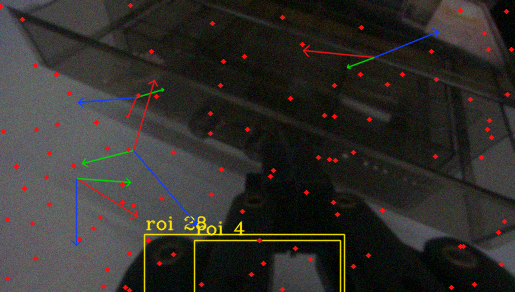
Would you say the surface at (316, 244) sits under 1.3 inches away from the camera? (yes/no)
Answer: No.
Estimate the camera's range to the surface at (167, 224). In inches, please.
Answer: 6.6 inches.
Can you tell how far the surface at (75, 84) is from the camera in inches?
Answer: 9.0 inches.
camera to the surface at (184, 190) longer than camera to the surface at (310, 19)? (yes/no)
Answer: No.
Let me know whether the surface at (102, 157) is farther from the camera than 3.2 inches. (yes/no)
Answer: Yes.
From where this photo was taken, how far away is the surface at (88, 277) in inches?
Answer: 5.7 inches.
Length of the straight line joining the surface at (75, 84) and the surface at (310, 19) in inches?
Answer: 8.7 inches.
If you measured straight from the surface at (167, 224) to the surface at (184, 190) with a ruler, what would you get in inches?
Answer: 1.0 inches.
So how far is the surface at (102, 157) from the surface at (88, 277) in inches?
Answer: 3.2 inches.
